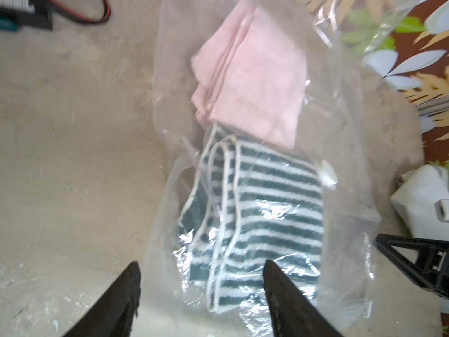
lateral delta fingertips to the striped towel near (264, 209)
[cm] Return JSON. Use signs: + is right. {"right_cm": 6.9}
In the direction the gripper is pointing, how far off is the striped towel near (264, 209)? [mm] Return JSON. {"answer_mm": 113}
